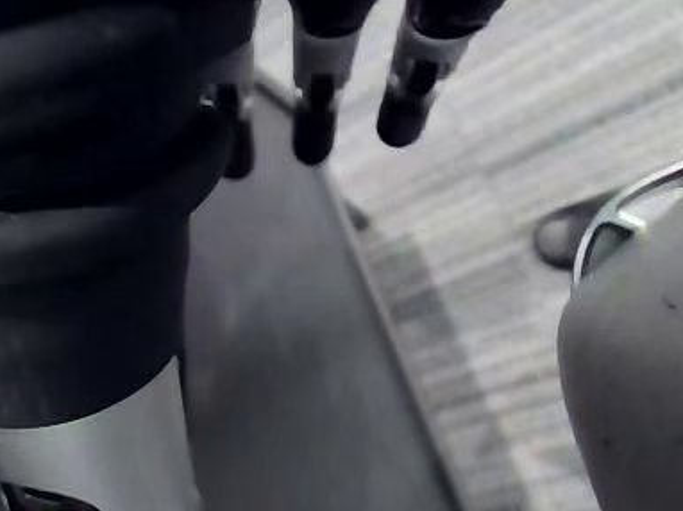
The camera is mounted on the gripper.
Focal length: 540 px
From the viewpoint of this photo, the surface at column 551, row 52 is 59 cm away.
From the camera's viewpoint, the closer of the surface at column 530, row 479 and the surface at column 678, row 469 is the surface at column 678, row 469.
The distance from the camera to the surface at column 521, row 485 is 60 cm.
